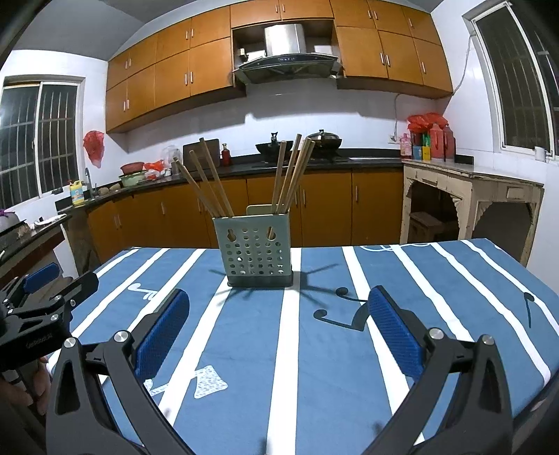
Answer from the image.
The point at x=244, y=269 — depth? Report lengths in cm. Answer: 39.3
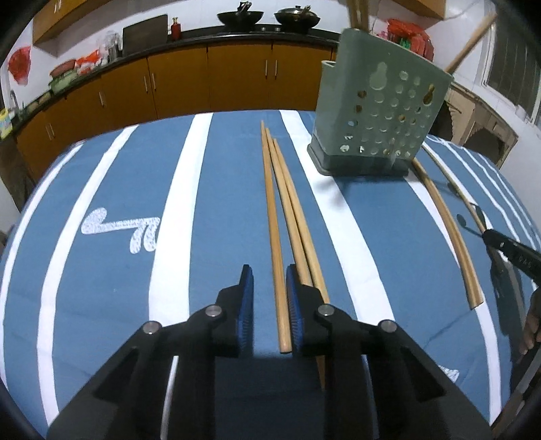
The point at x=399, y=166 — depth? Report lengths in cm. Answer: 20.6
